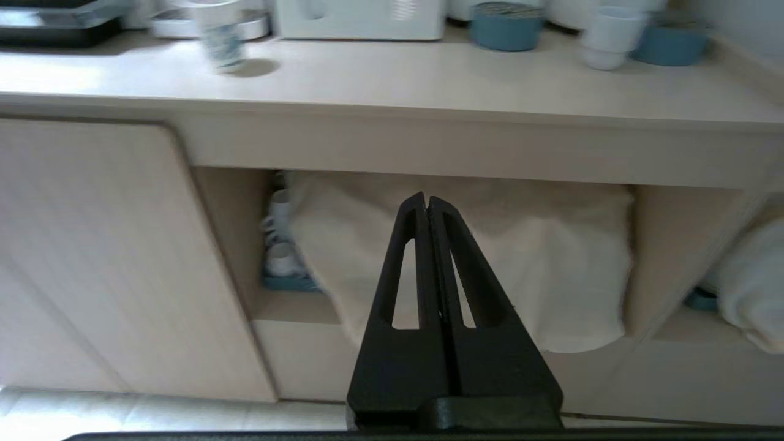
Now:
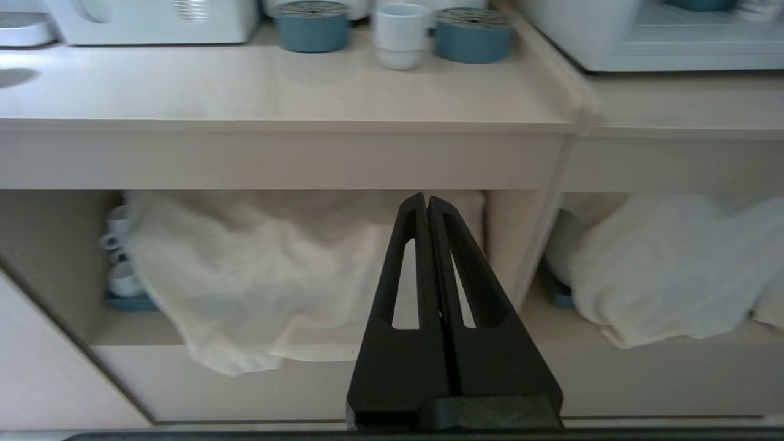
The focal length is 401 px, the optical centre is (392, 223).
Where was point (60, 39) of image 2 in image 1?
[274, 33]
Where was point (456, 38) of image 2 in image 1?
[653, 41]
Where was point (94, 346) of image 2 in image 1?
[256, 320]
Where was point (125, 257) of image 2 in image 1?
[280, 239]
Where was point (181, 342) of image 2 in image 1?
[337, 321]
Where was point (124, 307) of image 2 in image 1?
[276, 286]
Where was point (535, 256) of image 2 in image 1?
[713, 256]
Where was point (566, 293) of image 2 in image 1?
[709, 295]
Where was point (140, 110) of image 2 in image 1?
[395, 98]
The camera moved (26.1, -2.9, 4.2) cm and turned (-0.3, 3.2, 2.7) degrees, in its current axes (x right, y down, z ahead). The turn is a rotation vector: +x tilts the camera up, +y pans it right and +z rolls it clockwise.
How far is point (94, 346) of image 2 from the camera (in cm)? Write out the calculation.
Same point in image 1: (256, 320)
Lens distortion: small
Without the rotation = (256, 320) rotated by (0.3, -3.2, -2.7) degrees = (236, 327)
Shift in x = 236 - 94 = 142 px
Pixels from centre = 236 - 392 = -156 px
Depth = (focal length * move right - pixels from centre * move ahead) / shift = (401 * 26.1 - (-156) * 4.2) / 142 = (10466.1 - (-655.2)) / 142 = 11121.3 / 142 = 78.3 cm
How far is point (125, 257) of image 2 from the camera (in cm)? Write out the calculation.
Same point in image 1: (280, 239)
Lens distortion: small
Without the rotation = (280, 239) rotated by (0.3, -3.2, -2.7) degrees = (256, 243)
Shift in x = 256 - 125 = 131 px
Pixels from centre = 256 - 392 = -136 px
Depth = (focal length * move right - pixels from centre * move ahead) / shift = (401 * 26.1 - (-136) * 4.2) / 131 = (10466.1 - (-571.2)) / 131 = 11037.3 / 131 = 84.3 cm
